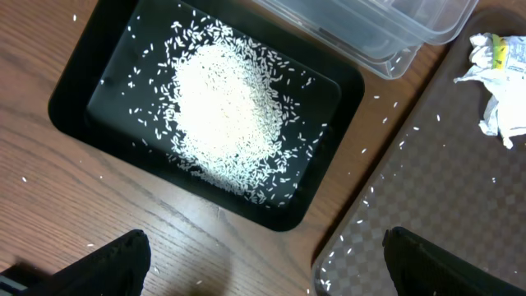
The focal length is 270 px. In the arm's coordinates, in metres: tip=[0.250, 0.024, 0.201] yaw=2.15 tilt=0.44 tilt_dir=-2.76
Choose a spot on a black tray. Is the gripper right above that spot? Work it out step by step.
Black tray: pixel (90, 116)
Where the gripper would land: (246, 174)
Error right in the picture ≈ -0.171 m
Error up in the picture ≈ 0.063 m
Picture right, in the arm's axes = (cos(yaw), sin(yaw)) = (cos(2.15), sin(2.15)) = (-0.547, 0.837)
Picture up, in the arm's axes = (-sin(yaw), cos(yaw)) = (-0.837, -0.547)
Move = error right × picture right + error up × picture up = -0.171 × (-0.547, 0.837) + 0.063 × (-0.837, -0.547) = (0.041, -0.178) m
Goal = tip + move = (0.250, 0.024) + (0.041, -0.178) = (0.291, -0.154) m
Distance to move = √(0.041² + (-0.178)²) = 0.183 m
Lined up (within 0.02 m)? 0.183 ≥ 0.02, so no
